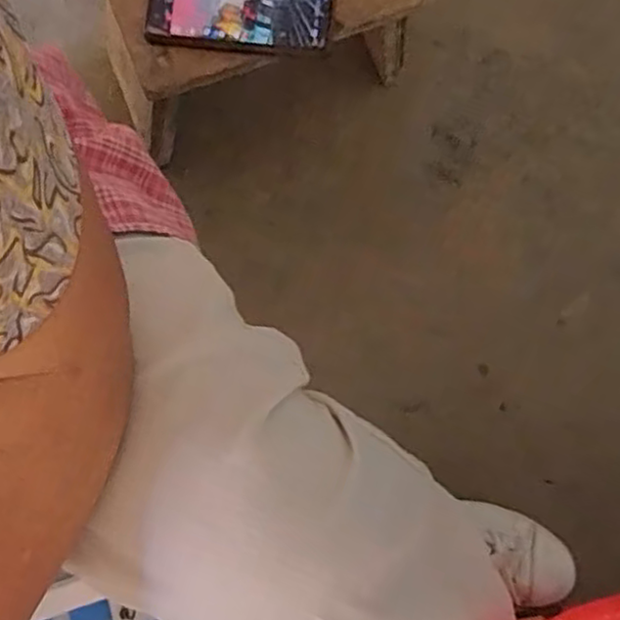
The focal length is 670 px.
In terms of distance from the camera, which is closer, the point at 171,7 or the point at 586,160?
the point at 171,7

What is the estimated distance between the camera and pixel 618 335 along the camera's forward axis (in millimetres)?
763

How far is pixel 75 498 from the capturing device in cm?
24.5

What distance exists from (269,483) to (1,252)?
0.129 m

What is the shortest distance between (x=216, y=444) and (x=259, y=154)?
0.562 metres

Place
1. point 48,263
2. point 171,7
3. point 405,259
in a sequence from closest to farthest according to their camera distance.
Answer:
point 48,263 → point 171,7 → point 405,259

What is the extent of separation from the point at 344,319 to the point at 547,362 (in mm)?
227

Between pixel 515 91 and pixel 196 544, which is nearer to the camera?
pixel 196 544

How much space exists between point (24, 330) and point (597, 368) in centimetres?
67.4

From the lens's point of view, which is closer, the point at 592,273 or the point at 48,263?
the point at 48,263

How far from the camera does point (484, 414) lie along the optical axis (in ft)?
2.417

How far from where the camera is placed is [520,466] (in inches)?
28.31

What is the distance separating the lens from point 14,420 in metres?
0.223

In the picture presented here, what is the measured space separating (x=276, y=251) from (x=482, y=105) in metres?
0.306

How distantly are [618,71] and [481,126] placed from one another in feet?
0.620

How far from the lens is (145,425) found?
0.265m

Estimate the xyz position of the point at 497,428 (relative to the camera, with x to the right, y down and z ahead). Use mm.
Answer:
(202, 132, 732)

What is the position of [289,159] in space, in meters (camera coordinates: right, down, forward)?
(-0.025, -0.168, 0.777)

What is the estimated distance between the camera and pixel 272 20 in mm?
613

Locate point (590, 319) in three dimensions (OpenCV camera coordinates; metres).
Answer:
(0.310, 0.014, 0.768)

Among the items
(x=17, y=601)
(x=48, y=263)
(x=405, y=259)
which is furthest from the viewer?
(x=405, y=259)

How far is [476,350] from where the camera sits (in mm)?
750

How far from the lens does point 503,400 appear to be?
739 millimetres
